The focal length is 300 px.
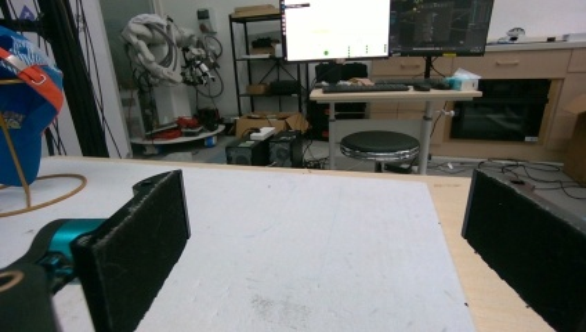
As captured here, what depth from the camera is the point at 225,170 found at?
551 millimetres

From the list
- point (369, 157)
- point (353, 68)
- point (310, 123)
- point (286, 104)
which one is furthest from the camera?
point (286, 104)

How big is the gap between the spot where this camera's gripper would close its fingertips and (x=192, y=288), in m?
0.213

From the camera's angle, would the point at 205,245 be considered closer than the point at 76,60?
Yes

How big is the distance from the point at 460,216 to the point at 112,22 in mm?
3651

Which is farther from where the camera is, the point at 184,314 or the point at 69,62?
the point at 69,62

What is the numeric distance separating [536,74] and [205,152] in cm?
274.0

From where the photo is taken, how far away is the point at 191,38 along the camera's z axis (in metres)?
3.287

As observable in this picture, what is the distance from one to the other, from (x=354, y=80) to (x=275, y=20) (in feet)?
5.823

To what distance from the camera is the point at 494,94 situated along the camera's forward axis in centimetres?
228.3

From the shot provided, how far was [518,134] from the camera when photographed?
2.311 metres

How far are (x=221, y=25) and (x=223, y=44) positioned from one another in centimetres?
20.8

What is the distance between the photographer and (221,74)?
3579mm

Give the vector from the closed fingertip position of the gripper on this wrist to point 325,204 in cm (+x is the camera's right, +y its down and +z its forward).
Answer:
(3.6, 4.7, 30.0)

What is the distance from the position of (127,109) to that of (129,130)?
205 mm

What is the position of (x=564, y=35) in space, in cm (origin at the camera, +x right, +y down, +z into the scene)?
(198.0, -94.8, 218.2)

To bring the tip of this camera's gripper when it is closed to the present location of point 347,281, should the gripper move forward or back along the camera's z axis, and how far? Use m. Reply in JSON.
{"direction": "forward", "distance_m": 0.157}

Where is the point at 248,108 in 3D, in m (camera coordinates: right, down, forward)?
(-0.542, -0.683, 3.625)

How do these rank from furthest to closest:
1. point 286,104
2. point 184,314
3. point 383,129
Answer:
point 286,104, point 383,129, point 184,314

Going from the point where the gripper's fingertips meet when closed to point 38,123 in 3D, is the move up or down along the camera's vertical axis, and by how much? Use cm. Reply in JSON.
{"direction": "up", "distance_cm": 6.9}

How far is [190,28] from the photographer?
3.493 m

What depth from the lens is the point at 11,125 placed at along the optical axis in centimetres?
45.1

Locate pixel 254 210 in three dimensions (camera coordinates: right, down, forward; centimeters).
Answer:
(-5.1, 6.1, 40.2)

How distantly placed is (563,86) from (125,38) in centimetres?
344.7

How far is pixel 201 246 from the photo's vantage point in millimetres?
330

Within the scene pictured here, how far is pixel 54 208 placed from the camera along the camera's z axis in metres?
0.433

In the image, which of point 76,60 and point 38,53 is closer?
point 38,53
